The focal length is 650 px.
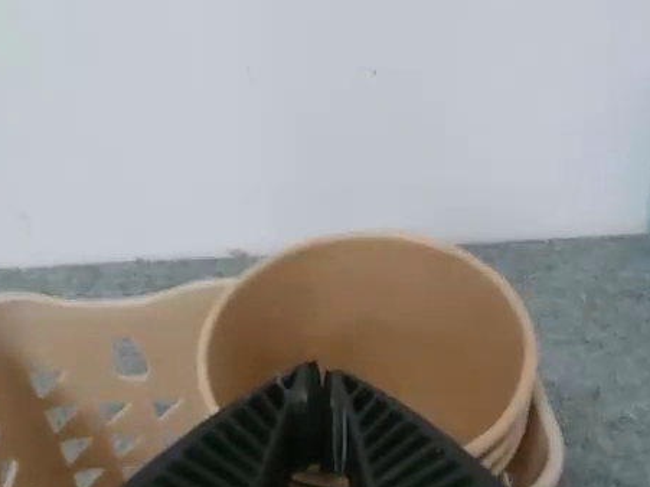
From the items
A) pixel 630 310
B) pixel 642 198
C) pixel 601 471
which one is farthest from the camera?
pixel 642 198

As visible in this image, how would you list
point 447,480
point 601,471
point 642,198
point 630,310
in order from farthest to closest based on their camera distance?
point 642,198
point 630,310
point 601,471
point 447,480

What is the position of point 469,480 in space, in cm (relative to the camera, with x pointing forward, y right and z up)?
(9.0, 2.0, -3.3)

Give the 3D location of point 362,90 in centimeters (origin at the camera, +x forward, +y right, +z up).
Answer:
(41.5, 2.4, 9.8)

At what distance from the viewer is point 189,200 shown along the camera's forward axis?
0.455m

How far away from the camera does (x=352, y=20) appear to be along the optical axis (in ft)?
1.284

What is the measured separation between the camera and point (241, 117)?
0.423m

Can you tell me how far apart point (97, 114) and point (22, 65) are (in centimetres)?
4.9

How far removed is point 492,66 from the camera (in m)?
0.408

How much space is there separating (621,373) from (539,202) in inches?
6.22

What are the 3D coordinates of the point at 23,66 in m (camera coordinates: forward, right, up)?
(0.404, -0.182, 0.107)

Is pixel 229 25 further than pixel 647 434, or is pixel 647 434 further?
pixel 229 25

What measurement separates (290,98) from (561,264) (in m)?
0.200

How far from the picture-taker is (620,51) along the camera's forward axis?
0.403 metres

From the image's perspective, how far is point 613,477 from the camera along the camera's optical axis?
28.8cm

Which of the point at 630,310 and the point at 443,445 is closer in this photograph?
the point at 443,445

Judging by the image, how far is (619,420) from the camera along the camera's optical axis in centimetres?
31.2

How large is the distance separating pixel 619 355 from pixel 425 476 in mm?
292

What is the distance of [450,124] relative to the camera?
429mm

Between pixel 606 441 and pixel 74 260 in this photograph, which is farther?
pixel 74 260

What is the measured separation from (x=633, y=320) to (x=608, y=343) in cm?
2.5

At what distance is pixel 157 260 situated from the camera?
1.547 feet

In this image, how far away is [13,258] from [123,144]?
0.126 metres
